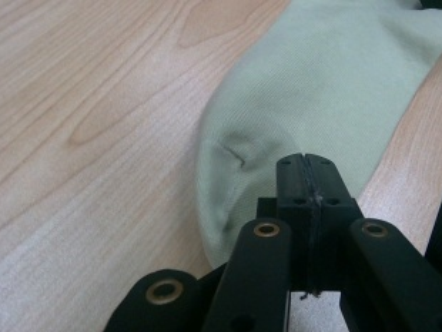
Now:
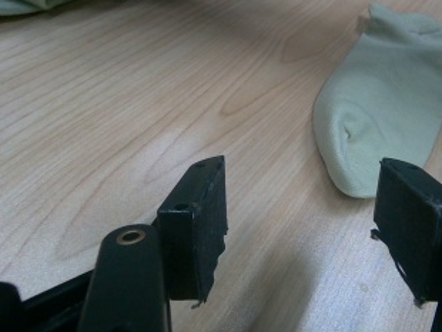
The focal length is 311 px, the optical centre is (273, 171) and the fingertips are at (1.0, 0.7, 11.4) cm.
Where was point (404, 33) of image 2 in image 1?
out of view
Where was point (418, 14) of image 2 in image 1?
out of view
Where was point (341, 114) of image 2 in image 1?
[221, 137]
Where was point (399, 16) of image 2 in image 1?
out of view
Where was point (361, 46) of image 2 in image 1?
[291, 9]
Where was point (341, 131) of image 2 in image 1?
[224, 161]
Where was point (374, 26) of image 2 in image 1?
out of view
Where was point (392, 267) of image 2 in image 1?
out of view
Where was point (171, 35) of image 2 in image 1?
[7, 19]
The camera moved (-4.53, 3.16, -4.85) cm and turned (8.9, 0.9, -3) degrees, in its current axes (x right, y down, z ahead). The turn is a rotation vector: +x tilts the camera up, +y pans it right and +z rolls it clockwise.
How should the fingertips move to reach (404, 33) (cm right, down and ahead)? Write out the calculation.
Same point in image 1: out of view, so can't triangulate
Estimated depth: about 21.9 cm
Right of the camera = (x - centre x) * depth / focal length = (404 - 273) * 21.9 / 311 = 9.2 cm
Down from the camera = (y - centre y) * depth / focal length = (33 - 171) * 21.9 / 311 = -9.7 cm
Offset = (right, down, depth) - fingertips = (9.2, -9.7, 21.9) - (1.0, 0.7, 11.4) = (8.2, -10.4, 10.5) cm
Between the fingers? no
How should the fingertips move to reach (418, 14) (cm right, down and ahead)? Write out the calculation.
Same point in image 1: out of view, so can't triangulate
Estimated depth: about 24.0 cm
Right of the camera = (x - centre x) * depth / focal length = (418 - 273) * 24.0 / 311 = 11.2 cm
Down from the camera = (y - centre y) * depth / focal length = (14 - 171) * 24.0 / 311 = -12.1 cm
Offset = (right, down, depth) - fingertips = (11.2, -12.1, 24.0) - (1.0, 0.7, 11.4) = (10.2, -12.8, 12.6) cm
Between the fingers? no
